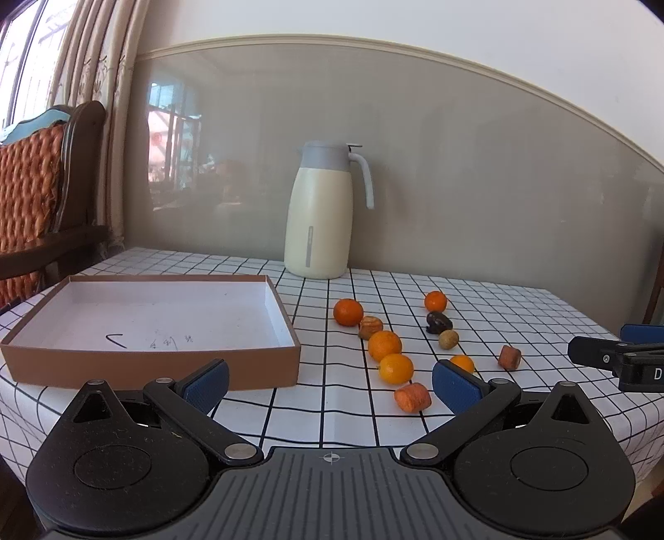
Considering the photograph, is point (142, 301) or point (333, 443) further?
point (142, 301)

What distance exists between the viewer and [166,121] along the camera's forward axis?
2.090 feet

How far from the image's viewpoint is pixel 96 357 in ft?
0.71

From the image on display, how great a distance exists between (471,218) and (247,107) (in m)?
0.61

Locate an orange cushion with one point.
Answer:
(29, 183)

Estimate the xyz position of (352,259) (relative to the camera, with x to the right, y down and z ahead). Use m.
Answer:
(0.051, -0.066, 0.747)

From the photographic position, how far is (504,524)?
3.6 cm

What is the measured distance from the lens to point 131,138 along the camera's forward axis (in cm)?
64.5

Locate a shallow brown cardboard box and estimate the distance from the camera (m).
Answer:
(257, 368), 0.275 m

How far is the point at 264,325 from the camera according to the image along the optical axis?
1.349ft

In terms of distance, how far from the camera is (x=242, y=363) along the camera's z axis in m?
0.27

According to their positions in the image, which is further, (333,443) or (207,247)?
(207,247)

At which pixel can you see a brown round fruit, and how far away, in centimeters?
(448, 339), 38.8 centimeters

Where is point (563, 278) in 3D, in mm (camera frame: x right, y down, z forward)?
(706, -28, 756)

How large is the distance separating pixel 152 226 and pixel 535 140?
41.52 inches

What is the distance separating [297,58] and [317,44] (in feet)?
0.20

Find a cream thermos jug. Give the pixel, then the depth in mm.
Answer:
(320,212), 576 mm

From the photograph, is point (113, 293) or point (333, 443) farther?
point (113, 293)

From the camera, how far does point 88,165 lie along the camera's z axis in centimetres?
56.8

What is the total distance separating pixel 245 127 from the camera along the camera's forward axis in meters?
0.65

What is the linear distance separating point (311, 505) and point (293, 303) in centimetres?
45.9
